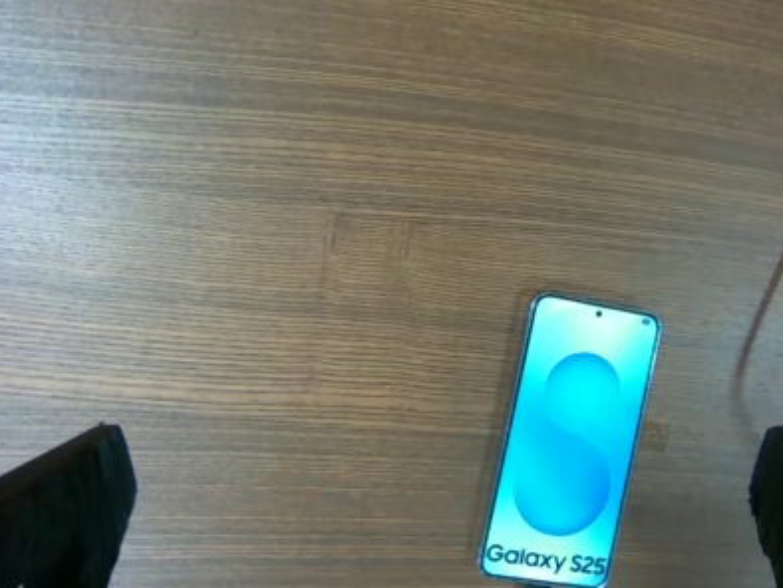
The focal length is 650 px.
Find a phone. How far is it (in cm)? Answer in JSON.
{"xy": [593, 342], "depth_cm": 32.8}
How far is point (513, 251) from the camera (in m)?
0.329
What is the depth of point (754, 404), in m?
0.354
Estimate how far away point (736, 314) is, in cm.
35.2
